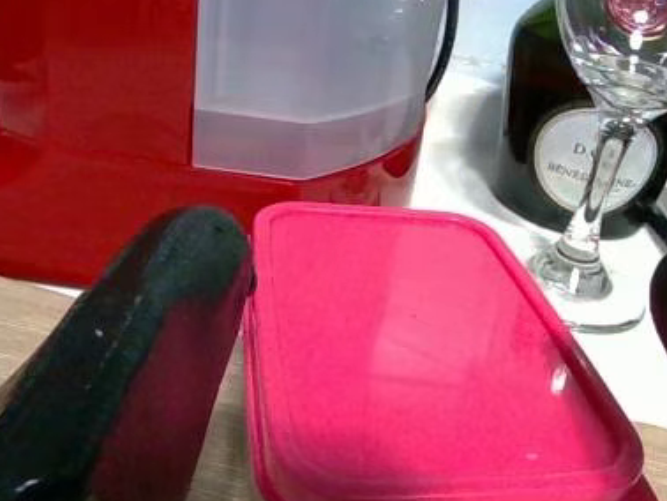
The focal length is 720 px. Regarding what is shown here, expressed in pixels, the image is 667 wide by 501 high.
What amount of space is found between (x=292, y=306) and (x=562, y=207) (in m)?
0.22

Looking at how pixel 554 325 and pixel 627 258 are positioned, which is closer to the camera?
pixel 554 325

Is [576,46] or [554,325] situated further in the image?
[576,46]

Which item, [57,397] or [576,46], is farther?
[576,46]

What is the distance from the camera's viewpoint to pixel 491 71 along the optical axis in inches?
16.23

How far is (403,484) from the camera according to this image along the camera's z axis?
101mm

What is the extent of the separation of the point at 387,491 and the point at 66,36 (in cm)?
16.3

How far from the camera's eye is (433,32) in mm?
252

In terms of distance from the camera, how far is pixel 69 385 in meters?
0.06

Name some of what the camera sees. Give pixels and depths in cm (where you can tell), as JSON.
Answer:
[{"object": "pink lid", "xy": [429, 385], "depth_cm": 12.0}, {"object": "dark bottle", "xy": [597, 120]}]

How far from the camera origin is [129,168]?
22.1 centimetres

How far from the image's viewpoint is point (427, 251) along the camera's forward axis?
6.26 inches

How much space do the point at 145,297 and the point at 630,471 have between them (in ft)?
0.25

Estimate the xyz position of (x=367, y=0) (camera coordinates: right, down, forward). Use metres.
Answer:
(0.010, -0.075, 0.208)

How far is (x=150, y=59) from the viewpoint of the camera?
0.671 feet

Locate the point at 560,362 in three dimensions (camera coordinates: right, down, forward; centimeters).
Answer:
(4.1, 2.0, 12.8)

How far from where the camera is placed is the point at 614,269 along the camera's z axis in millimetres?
305

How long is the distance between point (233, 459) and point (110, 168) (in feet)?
0.31
